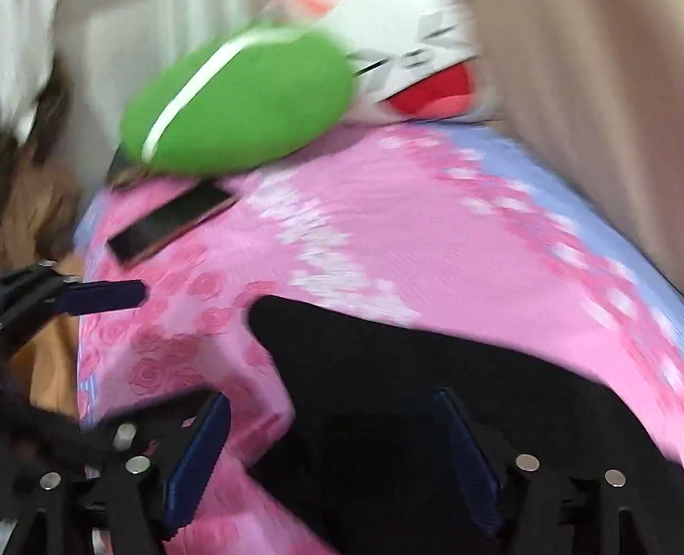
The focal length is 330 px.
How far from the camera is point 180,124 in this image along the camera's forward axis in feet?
1.144

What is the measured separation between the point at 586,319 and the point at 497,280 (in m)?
0.103

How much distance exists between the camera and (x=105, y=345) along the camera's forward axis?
0.233 meters

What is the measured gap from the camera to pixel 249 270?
0.294m

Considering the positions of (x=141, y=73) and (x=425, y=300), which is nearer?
(x=425, y=300)

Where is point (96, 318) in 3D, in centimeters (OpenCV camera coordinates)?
(-23.3, 3.2, 25.3)

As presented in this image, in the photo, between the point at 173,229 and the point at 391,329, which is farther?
the point at 173,229

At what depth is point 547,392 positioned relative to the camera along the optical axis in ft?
0.647

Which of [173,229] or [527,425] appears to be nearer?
[527,425]

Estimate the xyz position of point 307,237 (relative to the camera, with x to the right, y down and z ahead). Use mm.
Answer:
(-34, -39, 326)

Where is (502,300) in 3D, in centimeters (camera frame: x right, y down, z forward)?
(14.3, 1.8, 27.4)

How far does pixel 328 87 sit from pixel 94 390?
44.6 centimetres

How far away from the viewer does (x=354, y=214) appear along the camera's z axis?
0.354 metres

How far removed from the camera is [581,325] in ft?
0.835

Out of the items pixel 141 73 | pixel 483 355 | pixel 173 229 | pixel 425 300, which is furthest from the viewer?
pixel 141 73

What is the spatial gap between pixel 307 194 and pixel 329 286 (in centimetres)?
14.7

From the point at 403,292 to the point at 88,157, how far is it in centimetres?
71.2

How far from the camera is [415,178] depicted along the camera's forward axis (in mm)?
415

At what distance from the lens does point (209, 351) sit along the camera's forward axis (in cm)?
23.3

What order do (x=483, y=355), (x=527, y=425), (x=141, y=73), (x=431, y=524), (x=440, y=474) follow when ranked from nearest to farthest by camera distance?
(x=431, y=524)
(x=440, y=474)
(x=527, y=425)
(x=483, y=355)
(x=141, y=73)

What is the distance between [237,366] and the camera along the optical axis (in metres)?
0.226

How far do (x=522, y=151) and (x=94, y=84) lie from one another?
83.2cm

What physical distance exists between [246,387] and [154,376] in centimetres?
7.6
